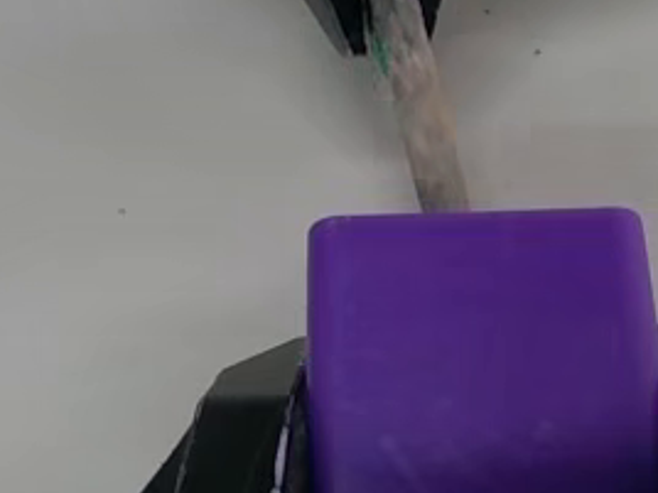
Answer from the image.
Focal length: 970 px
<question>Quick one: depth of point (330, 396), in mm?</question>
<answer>~76 millimetres.</answer>
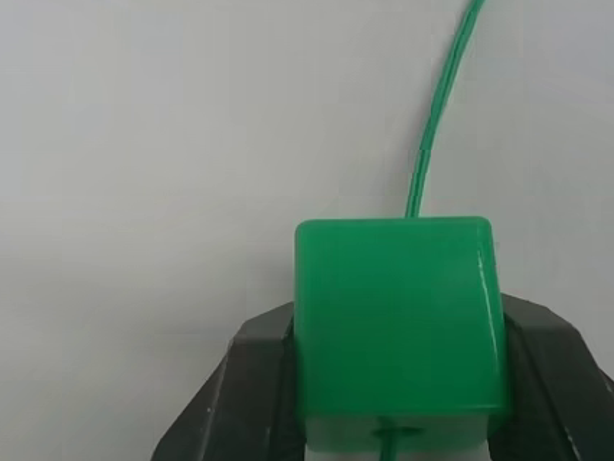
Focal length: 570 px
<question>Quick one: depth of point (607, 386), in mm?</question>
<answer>~63 millimetres.</answer>
